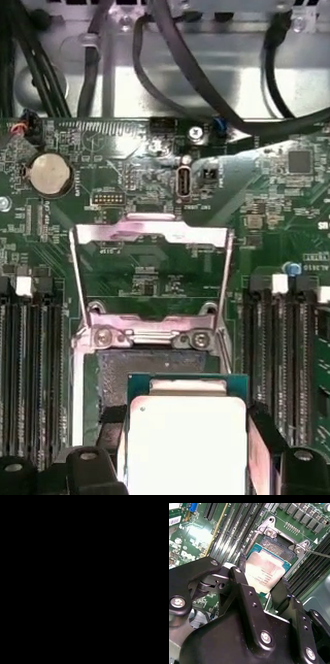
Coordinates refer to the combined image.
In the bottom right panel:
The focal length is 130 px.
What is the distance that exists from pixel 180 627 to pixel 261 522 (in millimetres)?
145

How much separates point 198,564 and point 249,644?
64 mm

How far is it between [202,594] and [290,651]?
0.069 m

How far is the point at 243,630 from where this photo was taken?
68mm

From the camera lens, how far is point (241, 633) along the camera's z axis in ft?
0.217

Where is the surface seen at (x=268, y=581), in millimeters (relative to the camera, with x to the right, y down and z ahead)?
(21, -2, 149)

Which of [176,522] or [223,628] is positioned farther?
[176,522]

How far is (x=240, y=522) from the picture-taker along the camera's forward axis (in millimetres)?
161

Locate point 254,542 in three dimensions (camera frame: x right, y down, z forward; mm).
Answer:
(6, -54, 174)

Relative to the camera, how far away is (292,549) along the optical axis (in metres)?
0.177

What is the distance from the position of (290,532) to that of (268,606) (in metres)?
0.128

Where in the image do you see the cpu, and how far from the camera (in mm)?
(267,574), 144 mm

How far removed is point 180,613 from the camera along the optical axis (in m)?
0.059

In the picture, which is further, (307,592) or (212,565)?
(307,592)

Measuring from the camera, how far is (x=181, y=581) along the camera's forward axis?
0.074 meters

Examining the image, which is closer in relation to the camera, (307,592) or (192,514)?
(192,514)

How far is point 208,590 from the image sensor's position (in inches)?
4.00

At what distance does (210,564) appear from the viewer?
10.1 centimetres
